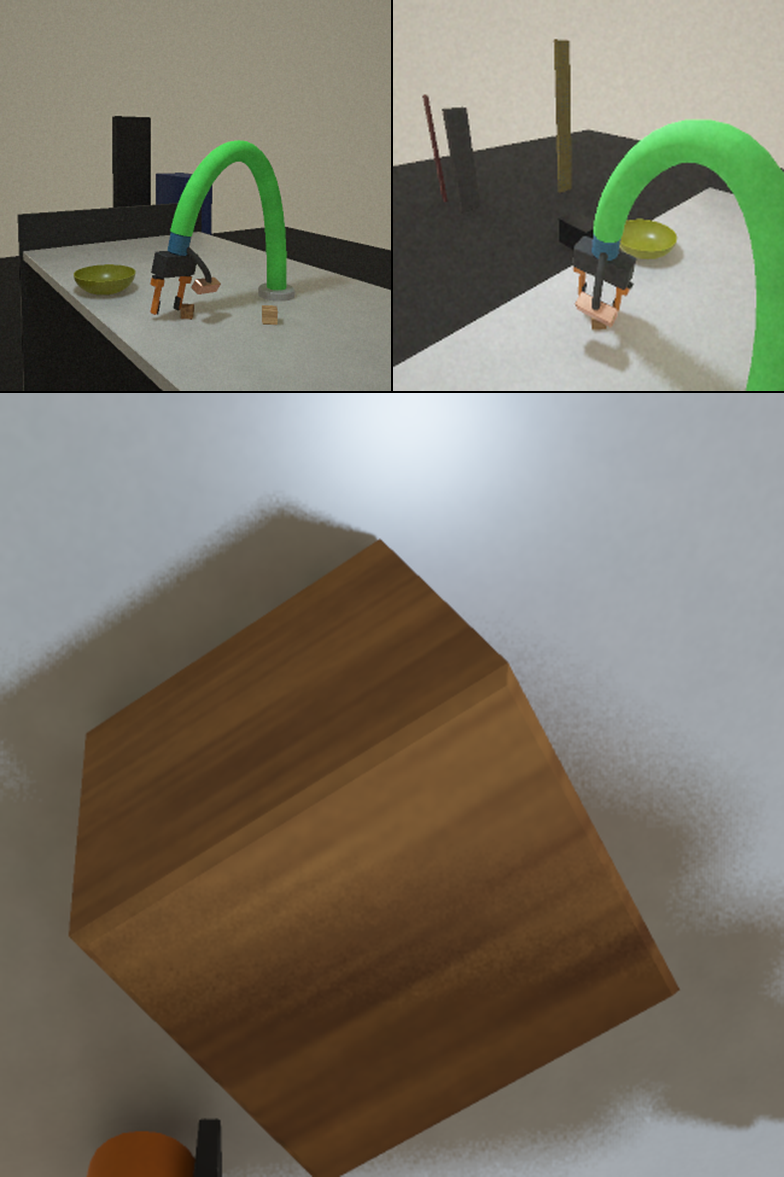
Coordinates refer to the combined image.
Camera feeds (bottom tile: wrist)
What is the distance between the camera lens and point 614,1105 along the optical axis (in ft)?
0.33

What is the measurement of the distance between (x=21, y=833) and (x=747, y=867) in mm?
65

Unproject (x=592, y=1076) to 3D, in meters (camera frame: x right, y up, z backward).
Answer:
(0.021, -0.031, -0.098)

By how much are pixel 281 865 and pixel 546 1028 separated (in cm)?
2.1

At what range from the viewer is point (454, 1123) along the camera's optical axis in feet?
0.32

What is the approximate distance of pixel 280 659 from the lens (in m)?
0.06

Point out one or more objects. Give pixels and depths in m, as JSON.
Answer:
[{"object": "cube", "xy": [353, 871], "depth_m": 0.046}]

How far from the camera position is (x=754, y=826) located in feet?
0.28

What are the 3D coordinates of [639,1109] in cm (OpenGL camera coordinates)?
(2.7, -3.5, -10.3)

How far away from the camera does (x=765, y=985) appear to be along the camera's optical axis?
0.10 meters

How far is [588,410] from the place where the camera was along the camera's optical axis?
64 millimetres

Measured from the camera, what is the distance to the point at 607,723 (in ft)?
0.25

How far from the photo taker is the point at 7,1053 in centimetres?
7.8
